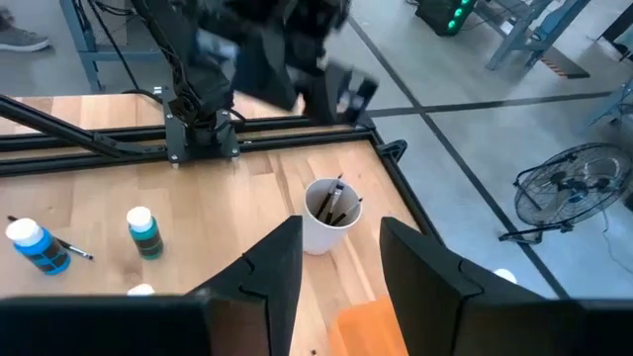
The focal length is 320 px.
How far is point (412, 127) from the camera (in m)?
2.208
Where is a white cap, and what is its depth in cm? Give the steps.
Location: (139, 214)
Opposite edges: (134, 207), (145, 230)
Size in pixels = sqrt((145 - 134)^2 + (230 - 207)^2) = 25 px
Actual size: about 3.3 cm
Distance = focal length * actual size / size in pixels = 320 * 3.3 / 25 = 42.2 cm
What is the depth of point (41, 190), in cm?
50.0
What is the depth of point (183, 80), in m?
0.485
